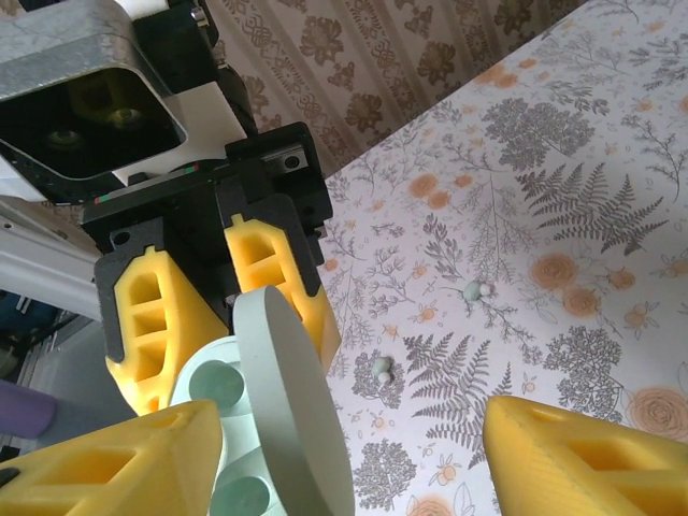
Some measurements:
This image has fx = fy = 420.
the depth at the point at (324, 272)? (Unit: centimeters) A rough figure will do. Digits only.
57
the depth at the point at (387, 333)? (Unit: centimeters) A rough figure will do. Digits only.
46
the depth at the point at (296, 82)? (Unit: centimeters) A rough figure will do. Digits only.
65
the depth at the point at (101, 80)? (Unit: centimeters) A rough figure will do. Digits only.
10
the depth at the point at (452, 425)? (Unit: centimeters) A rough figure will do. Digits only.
37
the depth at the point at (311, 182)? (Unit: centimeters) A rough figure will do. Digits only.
18
